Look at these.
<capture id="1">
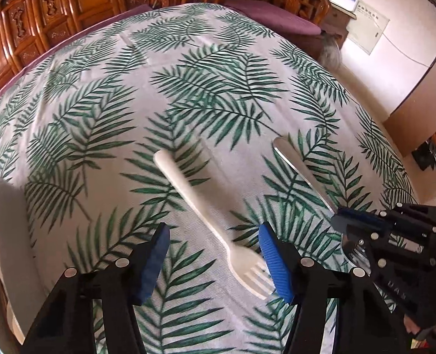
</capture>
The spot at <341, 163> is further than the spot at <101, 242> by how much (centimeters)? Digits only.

5.4

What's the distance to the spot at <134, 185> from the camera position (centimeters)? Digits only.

15.3

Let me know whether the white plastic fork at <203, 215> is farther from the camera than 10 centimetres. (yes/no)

Yes

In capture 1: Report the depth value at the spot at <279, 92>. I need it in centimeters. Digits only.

22.0

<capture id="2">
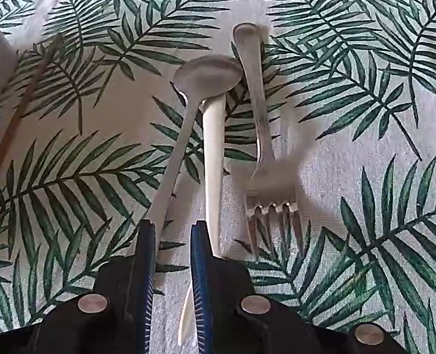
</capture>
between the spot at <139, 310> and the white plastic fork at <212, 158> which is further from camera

white plastic fork at <212, 158>

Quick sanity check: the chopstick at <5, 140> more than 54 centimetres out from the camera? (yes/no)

No

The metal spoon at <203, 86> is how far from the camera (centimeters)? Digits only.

22.6

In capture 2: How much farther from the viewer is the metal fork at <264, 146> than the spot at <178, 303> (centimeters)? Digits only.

3.5

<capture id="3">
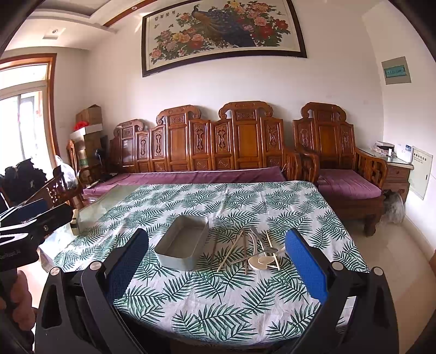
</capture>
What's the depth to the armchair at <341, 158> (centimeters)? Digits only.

131.4

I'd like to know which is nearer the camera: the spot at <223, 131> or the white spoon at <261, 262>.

white spoon at <261, 262>

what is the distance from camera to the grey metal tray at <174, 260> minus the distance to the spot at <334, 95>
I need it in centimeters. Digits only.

-81.3

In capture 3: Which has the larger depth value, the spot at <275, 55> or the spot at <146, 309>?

spot at <275, 55>

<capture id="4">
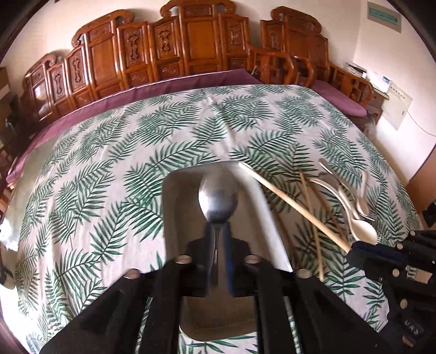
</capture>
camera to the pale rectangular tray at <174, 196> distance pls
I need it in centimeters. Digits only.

23.7

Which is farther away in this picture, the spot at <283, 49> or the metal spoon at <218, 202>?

spot at <283, 49>

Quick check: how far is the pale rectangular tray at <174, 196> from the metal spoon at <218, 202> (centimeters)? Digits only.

11.4

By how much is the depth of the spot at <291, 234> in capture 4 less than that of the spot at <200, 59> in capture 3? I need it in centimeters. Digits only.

115.0

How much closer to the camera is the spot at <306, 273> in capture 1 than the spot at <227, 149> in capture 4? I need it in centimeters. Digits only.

25.6

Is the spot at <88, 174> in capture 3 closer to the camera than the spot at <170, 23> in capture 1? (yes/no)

No

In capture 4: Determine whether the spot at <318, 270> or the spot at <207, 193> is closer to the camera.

spot at <207, 193>

